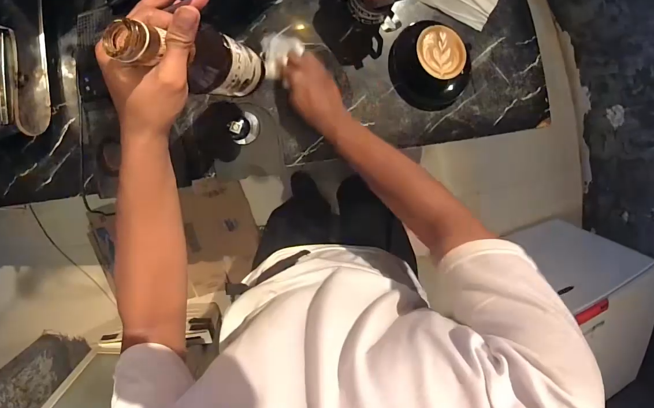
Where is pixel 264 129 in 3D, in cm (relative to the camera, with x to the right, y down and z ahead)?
(-11.0, -13.3, 61.7)

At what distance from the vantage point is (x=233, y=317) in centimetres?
49.6

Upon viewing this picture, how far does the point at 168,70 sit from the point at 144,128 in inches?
2.12

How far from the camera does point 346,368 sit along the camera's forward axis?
0.913ft

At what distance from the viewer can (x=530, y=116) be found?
25.12 inches

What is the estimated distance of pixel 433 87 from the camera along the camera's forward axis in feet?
2.033

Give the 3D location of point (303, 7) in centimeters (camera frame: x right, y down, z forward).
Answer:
(-3.2, -35.5, 57.9)

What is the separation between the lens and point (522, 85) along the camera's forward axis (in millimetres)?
636

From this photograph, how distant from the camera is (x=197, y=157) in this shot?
615 mm

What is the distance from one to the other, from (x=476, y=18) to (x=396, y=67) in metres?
0.215

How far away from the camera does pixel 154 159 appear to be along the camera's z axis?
0.908 ft

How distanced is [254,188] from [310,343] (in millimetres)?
1157

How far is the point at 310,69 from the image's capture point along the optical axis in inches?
21.31

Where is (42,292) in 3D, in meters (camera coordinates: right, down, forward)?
(-1.696, 0.618, 1.628)

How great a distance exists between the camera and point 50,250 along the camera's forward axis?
149.8cm

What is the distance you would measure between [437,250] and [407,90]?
0.337 meters

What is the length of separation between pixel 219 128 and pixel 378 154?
297mm
